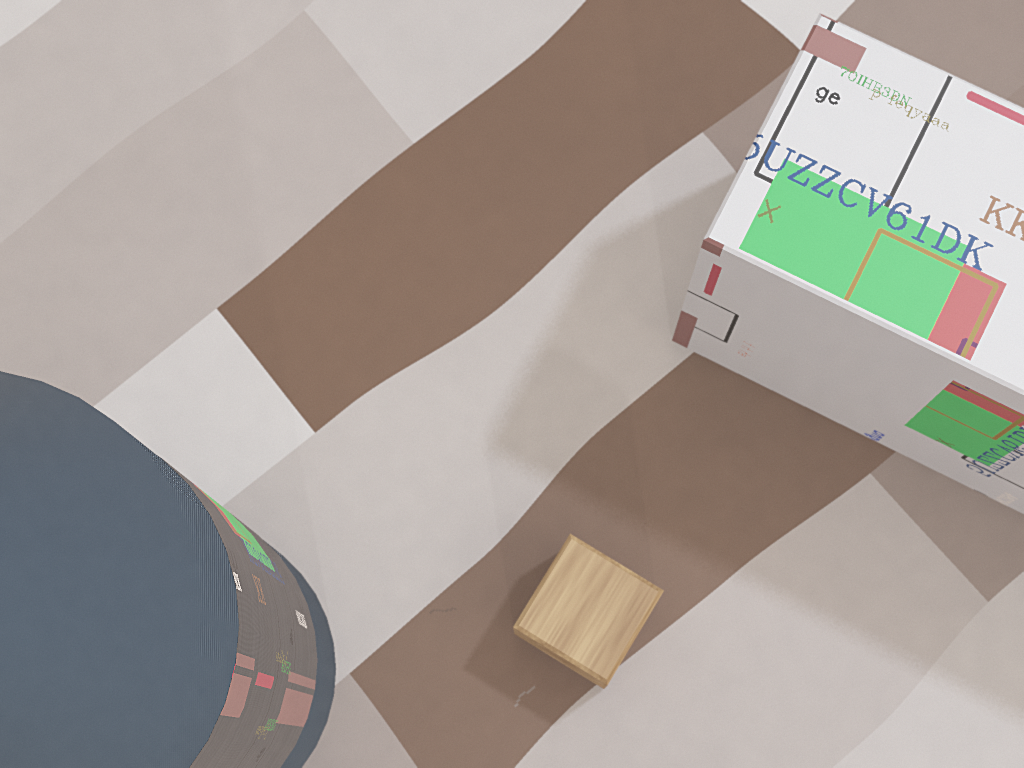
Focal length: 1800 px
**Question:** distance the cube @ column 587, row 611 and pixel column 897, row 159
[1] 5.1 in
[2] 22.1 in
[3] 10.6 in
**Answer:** [1]

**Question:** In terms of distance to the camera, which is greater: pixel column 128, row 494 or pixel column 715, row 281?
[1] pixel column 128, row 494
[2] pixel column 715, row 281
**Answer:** [2]

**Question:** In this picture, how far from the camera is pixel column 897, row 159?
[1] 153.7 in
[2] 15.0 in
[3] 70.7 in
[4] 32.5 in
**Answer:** [2]

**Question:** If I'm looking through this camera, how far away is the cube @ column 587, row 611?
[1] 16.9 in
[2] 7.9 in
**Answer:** [1]

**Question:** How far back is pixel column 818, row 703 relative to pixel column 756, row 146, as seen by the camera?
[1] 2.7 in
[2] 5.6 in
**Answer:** [1]

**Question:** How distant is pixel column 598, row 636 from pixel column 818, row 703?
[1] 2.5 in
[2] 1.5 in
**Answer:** [1]

